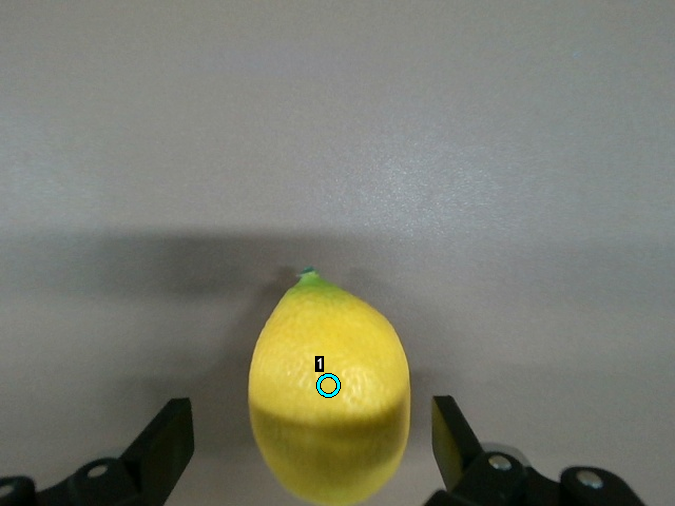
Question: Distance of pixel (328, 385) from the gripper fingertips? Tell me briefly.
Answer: That's about 4 cm.

